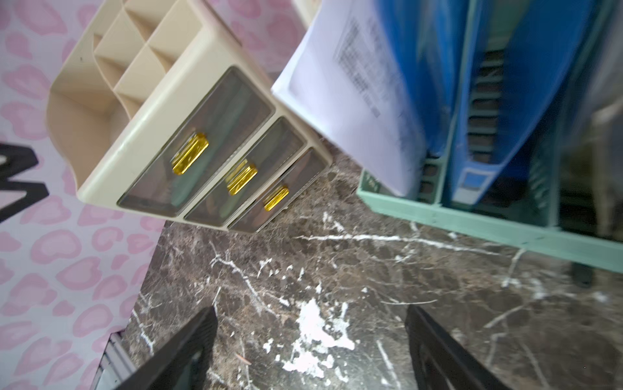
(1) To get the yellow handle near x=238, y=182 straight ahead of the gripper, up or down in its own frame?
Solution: down
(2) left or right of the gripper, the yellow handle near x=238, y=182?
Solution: left
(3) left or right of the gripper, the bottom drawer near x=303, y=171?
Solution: left
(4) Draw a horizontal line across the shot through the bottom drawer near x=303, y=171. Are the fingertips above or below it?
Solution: below
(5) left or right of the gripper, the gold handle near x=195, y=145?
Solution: left
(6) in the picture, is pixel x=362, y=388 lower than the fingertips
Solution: yes
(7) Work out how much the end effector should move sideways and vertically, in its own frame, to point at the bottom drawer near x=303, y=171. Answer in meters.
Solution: 0.011m to the left, 0.034m down
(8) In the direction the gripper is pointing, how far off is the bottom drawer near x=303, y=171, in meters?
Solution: about 0.262m
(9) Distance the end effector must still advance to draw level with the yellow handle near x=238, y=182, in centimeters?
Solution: about 19.6cm
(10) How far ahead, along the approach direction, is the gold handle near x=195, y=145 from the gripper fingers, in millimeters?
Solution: about 147mm
